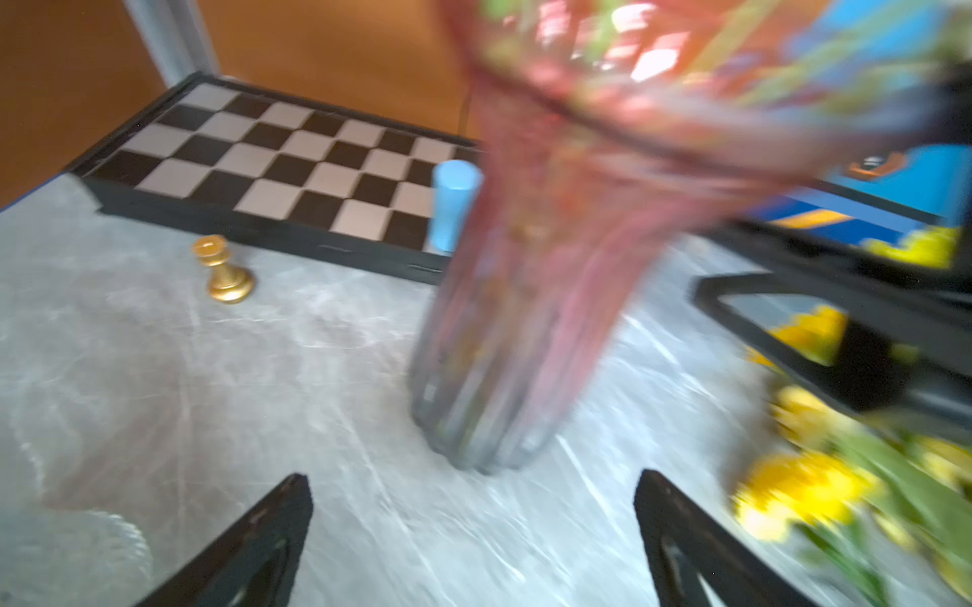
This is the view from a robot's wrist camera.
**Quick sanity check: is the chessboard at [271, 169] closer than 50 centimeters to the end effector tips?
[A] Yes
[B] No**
[A]

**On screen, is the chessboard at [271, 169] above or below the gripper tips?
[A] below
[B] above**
[B]

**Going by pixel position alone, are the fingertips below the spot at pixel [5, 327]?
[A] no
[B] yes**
[B]

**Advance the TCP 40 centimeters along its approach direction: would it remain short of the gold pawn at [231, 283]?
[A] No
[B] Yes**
[A]

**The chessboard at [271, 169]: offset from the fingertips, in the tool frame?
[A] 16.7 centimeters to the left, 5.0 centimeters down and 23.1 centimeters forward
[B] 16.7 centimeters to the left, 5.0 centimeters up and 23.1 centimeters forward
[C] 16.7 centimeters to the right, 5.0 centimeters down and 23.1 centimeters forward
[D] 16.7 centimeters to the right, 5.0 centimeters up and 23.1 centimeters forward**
[B]

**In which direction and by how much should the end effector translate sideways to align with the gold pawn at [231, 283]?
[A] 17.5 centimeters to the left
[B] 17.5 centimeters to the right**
[A]

